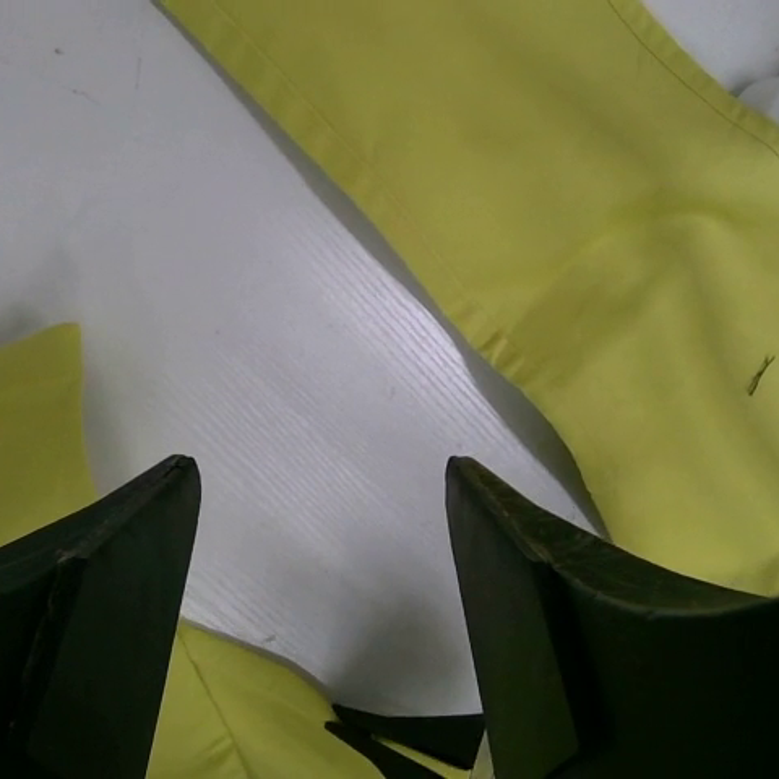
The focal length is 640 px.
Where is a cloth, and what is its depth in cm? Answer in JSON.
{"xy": [620, 234], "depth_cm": 32.2}
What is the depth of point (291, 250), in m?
0.29
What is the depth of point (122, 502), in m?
0.11
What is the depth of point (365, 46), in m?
0.28
